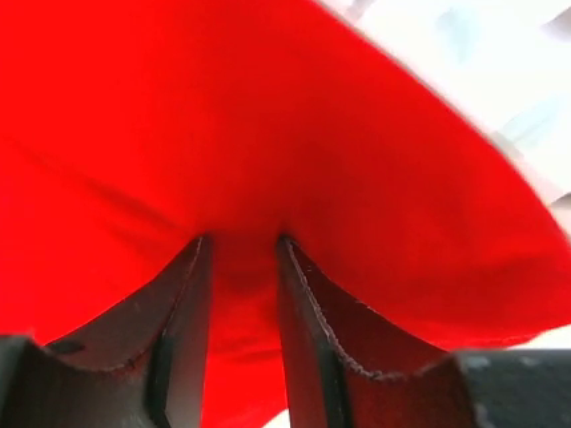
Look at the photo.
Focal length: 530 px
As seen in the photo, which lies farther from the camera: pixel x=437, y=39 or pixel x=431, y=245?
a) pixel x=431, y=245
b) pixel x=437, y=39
a) pixel x=431, y=245
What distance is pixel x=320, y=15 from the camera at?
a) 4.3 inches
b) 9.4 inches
a) 4.3 inches
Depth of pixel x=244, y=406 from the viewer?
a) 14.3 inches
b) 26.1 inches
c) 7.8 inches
c) 7.8 inches
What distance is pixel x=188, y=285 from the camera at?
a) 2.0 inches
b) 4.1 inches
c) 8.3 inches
b) 4.1 inches
